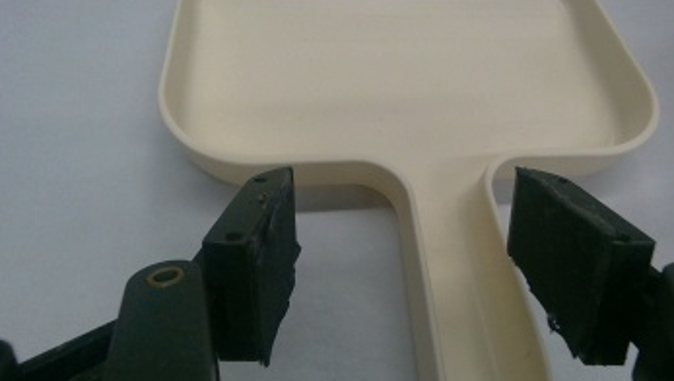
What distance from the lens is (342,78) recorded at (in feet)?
0.559

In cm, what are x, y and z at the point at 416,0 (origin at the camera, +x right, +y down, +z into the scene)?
(3.8, -9.0, 19.9)

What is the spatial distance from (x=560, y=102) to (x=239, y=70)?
5.16 inches

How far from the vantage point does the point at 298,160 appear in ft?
0.384

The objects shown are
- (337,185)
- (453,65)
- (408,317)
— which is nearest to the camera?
(408,317)

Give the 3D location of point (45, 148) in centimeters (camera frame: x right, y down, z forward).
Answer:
(-9.9, -1.4, 14.9)

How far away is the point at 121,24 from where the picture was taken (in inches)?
7.19

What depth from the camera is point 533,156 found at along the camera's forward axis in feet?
0.397

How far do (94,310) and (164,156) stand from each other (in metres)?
0.054

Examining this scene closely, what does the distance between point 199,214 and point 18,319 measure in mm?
54

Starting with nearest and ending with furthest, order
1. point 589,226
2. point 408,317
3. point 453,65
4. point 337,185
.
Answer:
point 589,226
point 408,317
point 337,185
point 453,65

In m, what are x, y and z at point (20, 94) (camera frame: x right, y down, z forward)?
(-0.116, -0.035, 0.161)

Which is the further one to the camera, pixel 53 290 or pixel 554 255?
pixel 53 290

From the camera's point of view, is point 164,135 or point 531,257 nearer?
point 531,257

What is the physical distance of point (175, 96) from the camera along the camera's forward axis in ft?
0.494

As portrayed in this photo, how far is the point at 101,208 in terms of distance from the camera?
13.8 cm

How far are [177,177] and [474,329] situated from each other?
10.6 cm

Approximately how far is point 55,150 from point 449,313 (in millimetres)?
141

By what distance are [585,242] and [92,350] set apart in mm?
80

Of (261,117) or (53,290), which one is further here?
(261,117)

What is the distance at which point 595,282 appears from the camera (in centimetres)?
6.7

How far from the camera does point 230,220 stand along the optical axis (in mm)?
76

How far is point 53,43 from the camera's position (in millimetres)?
175
